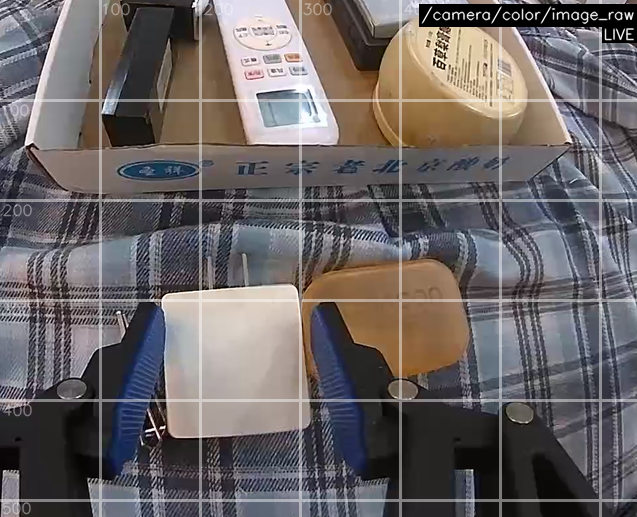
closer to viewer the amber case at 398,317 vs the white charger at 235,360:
the white charger
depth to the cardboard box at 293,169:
15.2cm
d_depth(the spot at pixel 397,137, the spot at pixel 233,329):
5.3cm
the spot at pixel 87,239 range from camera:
14.5cm
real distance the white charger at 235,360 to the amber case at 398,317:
5.9cm
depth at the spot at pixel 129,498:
11.5cm
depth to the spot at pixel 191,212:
16.0cm
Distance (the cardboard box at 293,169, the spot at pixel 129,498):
13.8cm
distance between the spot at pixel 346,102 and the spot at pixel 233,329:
12.8cm
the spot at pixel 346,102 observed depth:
19.2cm
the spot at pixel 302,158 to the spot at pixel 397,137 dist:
5.7cm
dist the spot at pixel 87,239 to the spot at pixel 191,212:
4.5cm
